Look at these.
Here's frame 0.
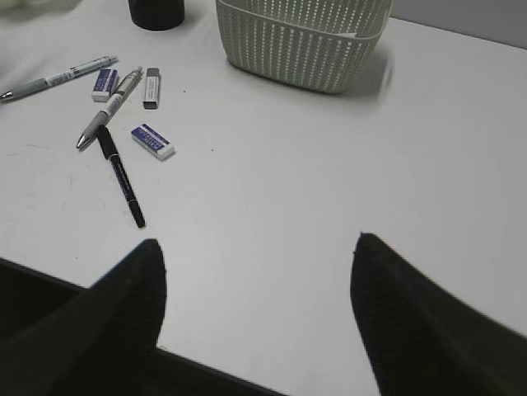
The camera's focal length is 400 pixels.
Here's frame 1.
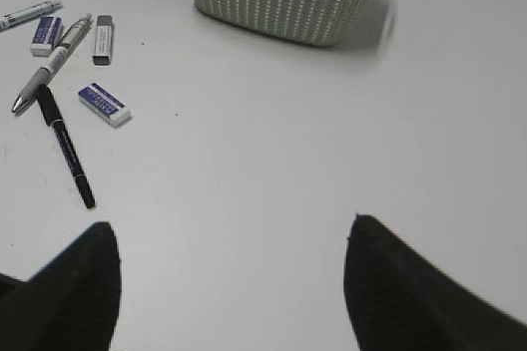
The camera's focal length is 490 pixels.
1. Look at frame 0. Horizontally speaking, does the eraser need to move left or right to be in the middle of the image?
right
